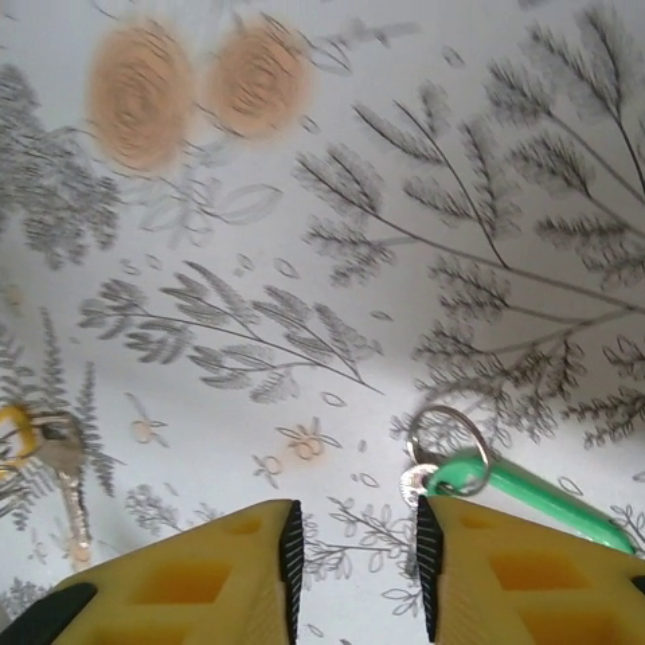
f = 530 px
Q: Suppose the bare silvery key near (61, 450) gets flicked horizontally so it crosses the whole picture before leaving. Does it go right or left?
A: right
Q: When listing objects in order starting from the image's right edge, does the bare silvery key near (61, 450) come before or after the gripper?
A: after
